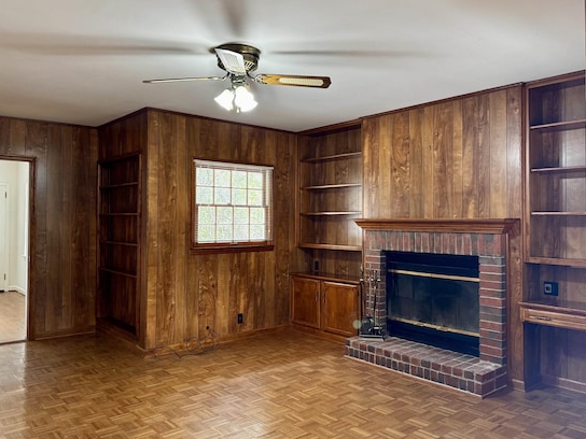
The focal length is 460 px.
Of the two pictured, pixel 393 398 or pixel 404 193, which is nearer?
pixel 393 398

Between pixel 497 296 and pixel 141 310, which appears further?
pixel 141 310

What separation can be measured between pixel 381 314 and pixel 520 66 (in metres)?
2.74

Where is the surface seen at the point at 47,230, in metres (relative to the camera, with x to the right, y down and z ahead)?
(-2.94, 0.13, 5.58)

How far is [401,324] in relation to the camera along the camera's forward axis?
487cm

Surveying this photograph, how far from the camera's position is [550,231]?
3905 mm

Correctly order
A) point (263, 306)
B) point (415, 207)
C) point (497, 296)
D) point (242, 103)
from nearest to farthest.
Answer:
point (242, 103) < point (497, 296) < point (415, 207) < point (263, 306)

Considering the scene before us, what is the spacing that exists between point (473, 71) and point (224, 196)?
3064 mm

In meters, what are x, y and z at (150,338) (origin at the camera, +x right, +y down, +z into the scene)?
(-1.47, 1.23, 4.81)

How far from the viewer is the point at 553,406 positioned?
3541mm

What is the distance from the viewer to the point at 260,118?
5.35m

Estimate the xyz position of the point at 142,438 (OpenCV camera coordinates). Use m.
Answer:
(-0.97, 1.41, 3.01)

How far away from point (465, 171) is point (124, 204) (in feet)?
12.8

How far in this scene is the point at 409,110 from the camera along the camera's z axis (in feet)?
15.4

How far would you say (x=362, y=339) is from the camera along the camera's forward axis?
15.6ft

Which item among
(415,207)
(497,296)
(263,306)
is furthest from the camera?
(263,306)

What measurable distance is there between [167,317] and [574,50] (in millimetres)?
4347

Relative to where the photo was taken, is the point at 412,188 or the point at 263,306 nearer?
the point at 412,188

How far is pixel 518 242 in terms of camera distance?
3.89m

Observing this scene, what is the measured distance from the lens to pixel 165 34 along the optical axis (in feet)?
9.33

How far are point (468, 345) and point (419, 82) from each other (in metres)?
2.43

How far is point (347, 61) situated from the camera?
11.0ft

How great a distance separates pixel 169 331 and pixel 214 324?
57 centimetres
